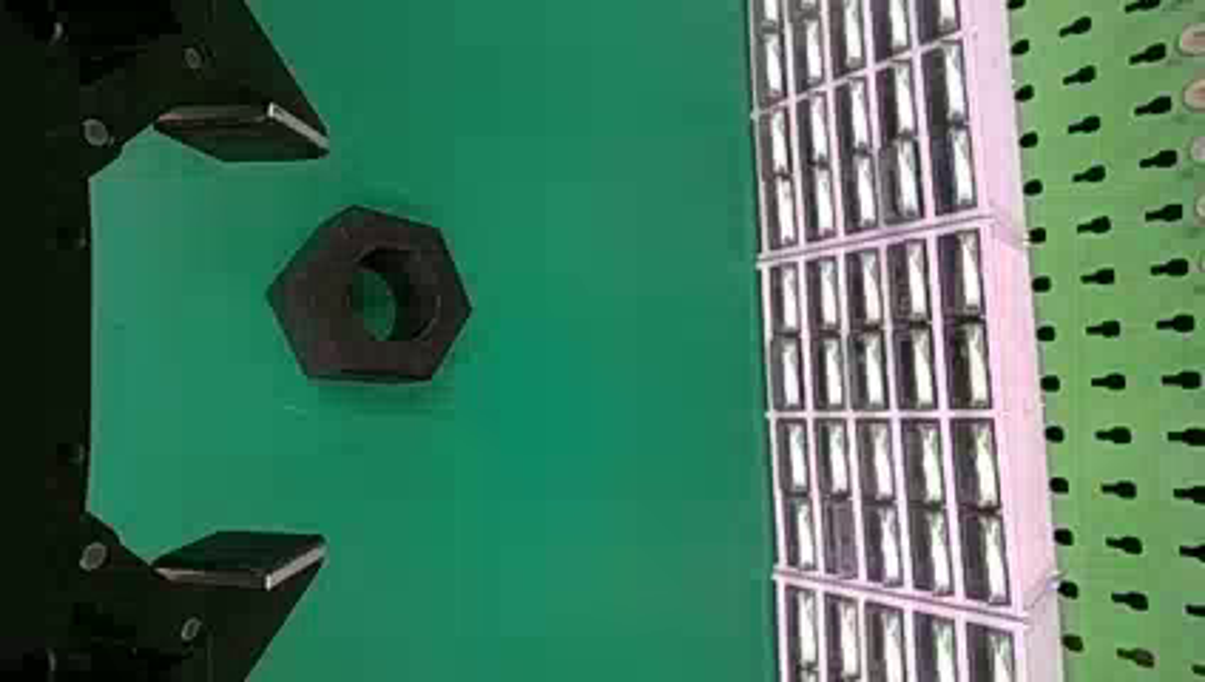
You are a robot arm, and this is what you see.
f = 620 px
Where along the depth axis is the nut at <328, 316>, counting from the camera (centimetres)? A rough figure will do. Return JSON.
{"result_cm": 30}

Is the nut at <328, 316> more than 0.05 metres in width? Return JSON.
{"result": true}

